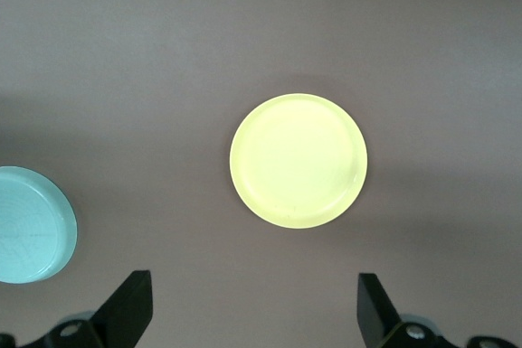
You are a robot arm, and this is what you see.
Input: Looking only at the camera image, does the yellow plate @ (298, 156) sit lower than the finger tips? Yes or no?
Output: no
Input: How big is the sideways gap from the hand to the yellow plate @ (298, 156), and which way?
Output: right 3.8 cm
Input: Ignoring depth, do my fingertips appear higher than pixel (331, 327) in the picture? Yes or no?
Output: yes
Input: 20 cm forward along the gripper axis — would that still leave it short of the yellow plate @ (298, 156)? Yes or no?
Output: yes
